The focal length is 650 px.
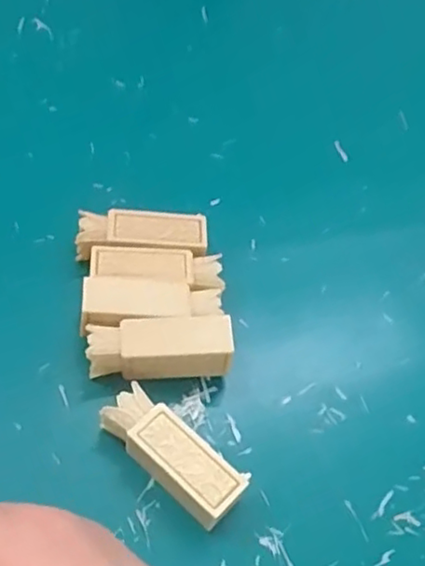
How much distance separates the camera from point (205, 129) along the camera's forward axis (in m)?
0.390

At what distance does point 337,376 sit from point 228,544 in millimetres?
94

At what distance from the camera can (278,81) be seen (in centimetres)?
42.2

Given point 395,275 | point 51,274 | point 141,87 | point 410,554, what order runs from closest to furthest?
point 410,554, point 395,275, point 141,87, point 51,274

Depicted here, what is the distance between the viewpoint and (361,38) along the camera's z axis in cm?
45.6

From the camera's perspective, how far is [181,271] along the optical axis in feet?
0.976

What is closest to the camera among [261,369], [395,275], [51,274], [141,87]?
[261,369]

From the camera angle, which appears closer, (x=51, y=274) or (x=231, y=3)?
(x=231, y=3)

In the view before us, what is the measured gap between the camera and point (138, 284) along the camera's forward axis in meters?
0.289

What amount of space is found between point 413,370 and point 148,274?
0.131 metres

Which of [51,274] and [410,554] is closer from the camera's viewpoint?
[410,554]

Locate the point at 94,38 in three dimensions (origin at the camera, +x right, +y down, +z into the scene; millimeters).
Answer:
(-79, -161, 444)

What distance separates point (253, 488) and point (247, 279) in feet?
0.361

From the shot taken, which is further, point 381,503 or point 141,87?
point 141,87

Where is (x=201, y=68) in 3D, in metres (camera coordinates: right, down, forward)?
(-0.008, -0.135, 0.429)

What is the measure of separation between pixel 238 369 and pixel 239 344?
0.013 meters

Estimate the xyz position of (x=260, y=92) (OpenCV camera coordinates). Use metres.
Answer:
(0.028, -0.115, 0.414)

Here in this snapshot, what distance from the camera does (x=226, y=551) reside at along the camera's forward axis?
242 millimetres

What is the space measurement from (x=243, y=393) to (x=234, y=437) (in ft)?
0.073

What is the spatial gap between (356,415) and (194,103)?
21.5 cm

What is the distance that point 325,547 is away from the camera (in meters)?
0.249

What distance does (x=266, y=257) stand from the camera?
342 millimetres

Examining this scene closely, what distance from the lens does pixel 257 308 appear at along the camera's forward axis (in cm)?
31.9
